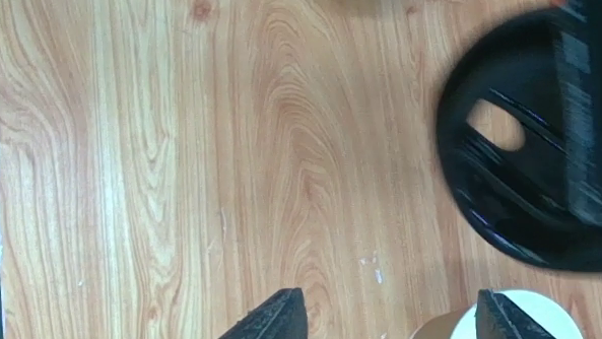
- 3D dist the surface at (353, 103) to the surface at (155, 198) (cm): 13.9
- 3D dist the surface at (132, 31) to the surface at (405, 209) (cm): 19.8
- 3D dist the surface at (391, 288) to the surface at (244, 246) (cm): 9.7
